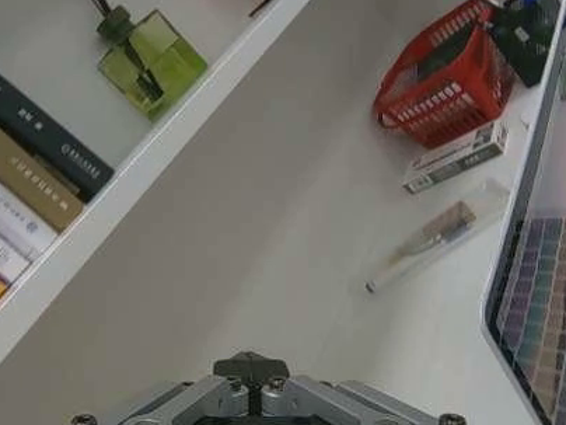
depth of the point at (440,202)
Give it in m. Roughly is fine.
0.78 m, roughly.
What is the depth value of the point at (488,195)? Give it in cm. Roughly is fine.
70 cm from the camera.
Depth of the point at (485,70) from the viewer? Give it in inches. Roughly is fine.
Roughly 33 in from the viewpoint.
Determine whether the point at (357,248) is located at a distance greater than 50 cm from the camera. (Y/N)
Y
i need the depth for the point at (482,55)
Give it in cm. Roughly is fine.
Around 82 cm.
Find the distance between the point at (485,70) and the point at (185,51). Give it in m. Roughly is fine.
Close to 0.44 m.
